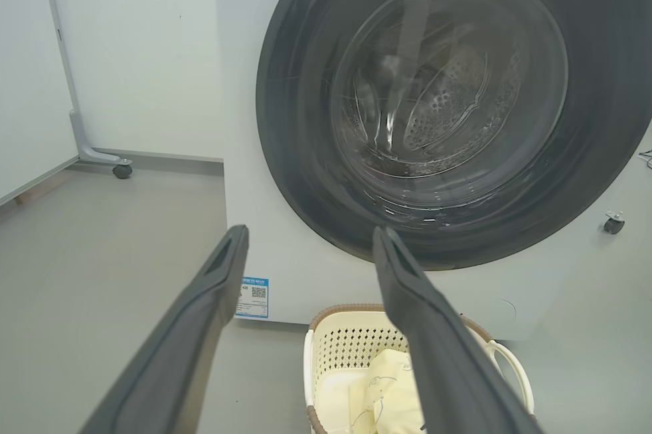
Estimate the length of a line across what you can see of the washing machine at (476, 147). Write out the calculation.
True size ≈ 51.1 cm
Edge pixels: (225, 147), (637, 147)
Apparent size = 637 - 225 = 412 px
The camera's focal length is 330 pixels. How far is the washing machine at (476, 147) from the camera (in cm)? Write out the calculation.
Depth = focal length × true size / apparent size = 330 × 51.1 / 412 = 40.9 cm
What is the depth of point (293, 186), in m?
0.43
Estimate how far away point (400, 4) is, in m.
0.36
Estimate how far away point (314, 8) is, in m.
0.34
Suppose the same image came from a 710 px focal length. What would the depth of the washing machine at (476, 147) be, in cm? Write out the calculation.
Depth = focal length × true size / apparent size = 710 × 51.1 / 412 = 88.1 cm
